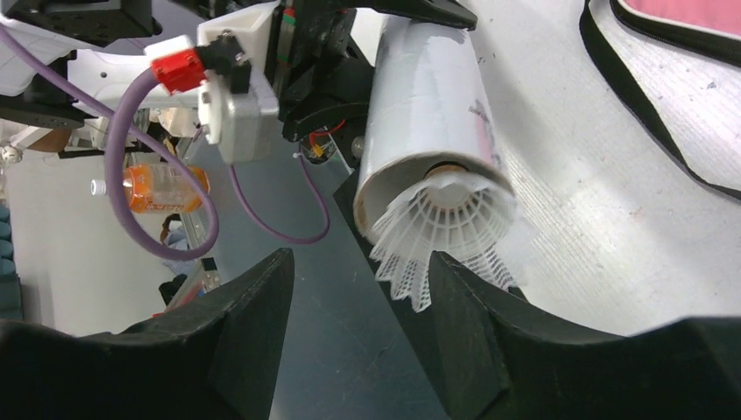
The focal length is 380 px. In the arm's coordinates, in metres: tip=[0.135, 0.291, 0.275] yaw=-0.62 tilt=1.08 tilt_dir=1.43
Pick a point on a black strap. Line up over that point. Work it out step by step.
Black strap: pixel (642, 96)
Where the gripper would land: (389, 252)
Error right in the picture ≈ 0.073 m
Error up in the picture ≈ 0.118 m
Picture right, in the arm's axes = (cos(yaw), sin(yaw)) = (cos(-0.62), sin(-0.62)) = (0.814, -0.581)
Picture up, in the arm's axes = (-sin(yaw), cos(yaw)) = (0.581, 0.814)
Move = error right · picture right + error up · picture up = 0.073 · (0.814, -0.581) + 0.118 · (0.581, 0.814) = (0.128, 0.054) m
New position = tip + move = (0.135, 0.291) + (0.128, 0.054) = (0.263, 0.345) m
Distance to move = √(0.128² + 0.054²) = 0.139 m
Lined up before moving (within 0.02 m)? 0.139 ≥ 0.02, so no
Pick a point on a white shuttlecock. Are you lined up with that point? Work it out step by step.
White shuttlecock: pixel (441, 219)
Where the gripper would land: (389, 252)
Error right in the picture ≈ 0.017 m
Error up in the picture ≈ 0.014 m
Picture right, in the arm's axes = (cos(yaw), sin(yaw)) = (cos(-0.62), sin(-0.62)) = (0.814, -0.581)
Picture up, in the arm's axes = (-sin(yaw), cos(yaw)) = (0.581, 0.814)
Move = error right · picture right + error up · picture up = 0.017 · (0.814, -0.581) + 0.014 · (0.581, 0.814) = (0.022, 0.002) m
New position = tip + move = (0.135, 0.291) + (0.022, 0.002) = (0.157, 0.293) m
Distance to move = √(0.022² + 0.002²) = 0.022 m
Lined up (within 0.02 m)? 0.022 ≥ 0.02, so no
